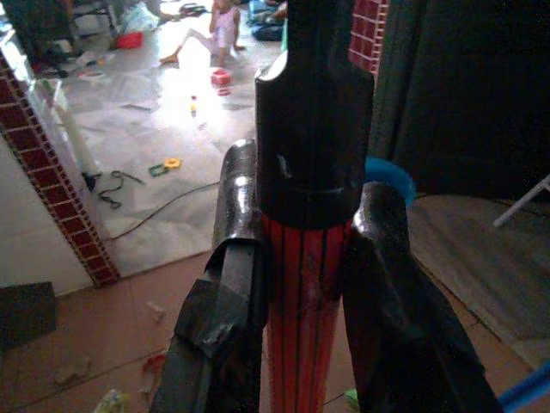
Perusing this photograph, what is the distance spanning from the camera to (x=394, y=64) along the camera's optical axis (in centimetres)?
102.1

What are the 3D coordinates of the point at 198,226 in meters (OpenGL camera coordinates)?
(-0.277, -0.077, -1.208)

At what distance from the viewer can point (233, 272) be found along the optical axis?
6.8cm

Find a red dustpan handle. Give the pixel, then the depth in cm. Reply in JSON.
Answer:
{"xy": [302, 344], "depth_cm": 9.3}

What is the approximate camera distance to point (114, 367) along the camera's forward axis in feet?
2.769

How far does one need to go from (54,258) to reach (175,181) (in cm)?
57.2

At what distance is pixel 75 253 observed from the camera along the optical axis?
0.931 metres

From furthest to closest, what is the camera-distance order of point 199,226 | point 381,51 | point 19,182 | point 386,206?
point 199,226
point 381,51
point 19,182
point 386,206

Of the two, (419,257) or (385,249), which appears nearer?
(385,249)

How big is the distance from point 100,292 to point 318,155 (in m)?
1.109

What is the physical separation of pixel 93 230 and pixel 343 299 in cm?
96.8

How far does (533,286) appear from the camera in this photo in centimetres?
97.8

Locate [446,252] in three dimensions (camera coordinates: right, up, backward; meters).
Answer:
(0.514, -0.149, -1.078)

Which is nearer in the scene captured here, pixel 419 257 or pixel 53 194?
pixel 53 194

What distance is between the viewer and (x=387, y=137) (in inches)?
46.22

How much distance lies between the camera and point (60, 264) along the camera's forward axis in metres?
0.940

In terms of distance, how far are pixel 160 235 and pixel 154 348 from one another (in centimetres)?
40.8

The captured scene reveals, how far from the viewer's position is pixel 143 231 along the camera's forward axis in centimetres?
119.5
